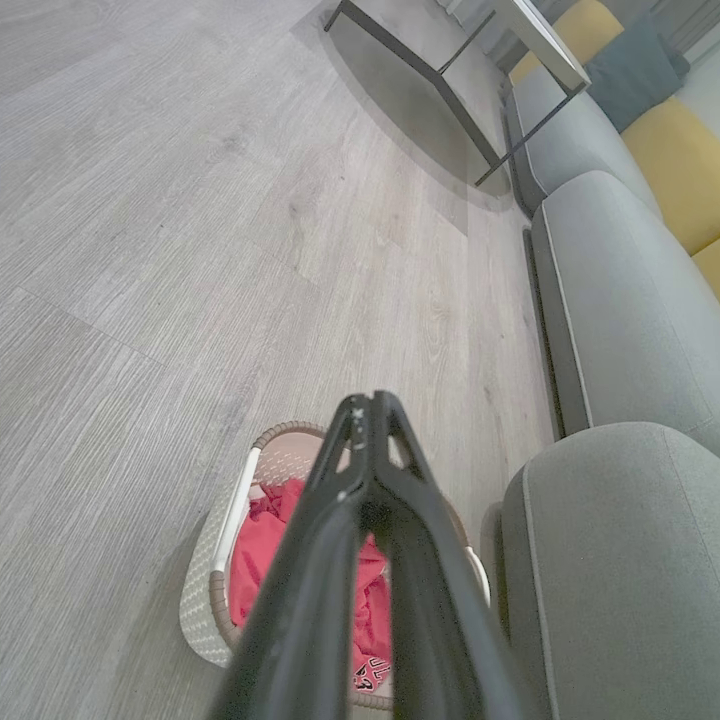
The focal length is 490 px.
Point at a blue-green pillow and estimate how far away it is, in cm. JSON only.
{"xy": [636, 81], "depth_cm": 265.8}
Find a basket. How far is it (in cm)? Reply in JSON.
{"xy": [285, 448], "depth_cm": 53.2}
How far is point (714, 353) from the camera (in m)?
1.065
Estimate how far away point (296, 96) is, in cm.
123.8
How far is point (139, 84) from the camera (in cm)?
87.3
